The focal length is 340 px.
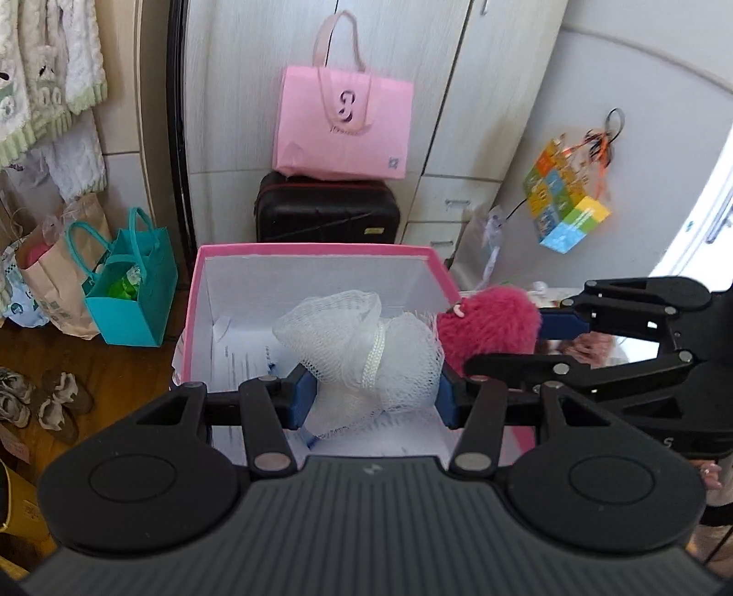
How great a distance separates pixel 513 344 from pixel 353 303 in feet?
0.25

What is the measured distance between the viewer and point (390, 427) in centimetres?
28.4

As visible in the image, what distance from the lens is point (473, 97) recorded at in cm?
87.9

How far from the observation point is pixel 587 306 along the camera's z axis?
0.17 m

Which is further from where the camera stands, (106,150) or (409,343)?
(106,150)

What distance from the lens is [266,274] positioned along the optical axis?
27.7cm

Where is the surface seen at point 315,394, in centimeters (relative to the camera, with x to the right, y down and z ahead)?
(-2.1, 4.4, 12.9)

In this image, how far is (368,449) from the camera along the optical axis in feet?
0.87

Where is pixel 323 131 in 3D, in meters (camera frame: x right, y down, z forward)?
(-0.106, -0.346, 0.727)

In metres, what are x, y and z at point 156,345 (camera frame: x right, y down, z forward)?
(-0.553, 0.163, 0.755)

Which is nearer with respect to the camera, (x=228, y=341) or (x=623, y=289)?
(x=623, y=289)

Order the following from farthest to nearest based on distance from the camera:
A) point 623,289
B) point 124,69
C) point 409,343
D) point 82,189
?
point 82,189, point 124,69, point 623,289, point 409,343

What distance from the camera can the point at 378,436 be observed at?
0.905 ft

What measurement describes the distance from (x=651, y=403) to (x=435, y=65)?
3.100 feet

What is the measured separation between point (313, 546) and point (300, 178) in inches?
33.51

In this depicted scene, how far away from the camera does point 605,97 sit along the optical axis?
68.1 centimetres

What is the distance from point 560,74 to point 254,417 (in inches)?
47.97

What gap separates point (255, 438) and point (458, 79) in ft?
3.32

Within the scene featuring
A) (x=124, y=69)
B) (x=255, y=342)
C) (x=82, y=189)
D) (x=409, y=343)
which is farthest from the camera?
(x=82, y=189)

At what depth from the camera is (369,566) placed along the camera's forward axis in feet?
0.11

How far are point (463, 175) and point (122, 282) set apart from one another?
3.603 ft

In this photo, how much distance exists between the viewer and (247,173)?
0.87 m

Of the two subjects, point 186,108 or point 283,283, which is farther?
point 186,108
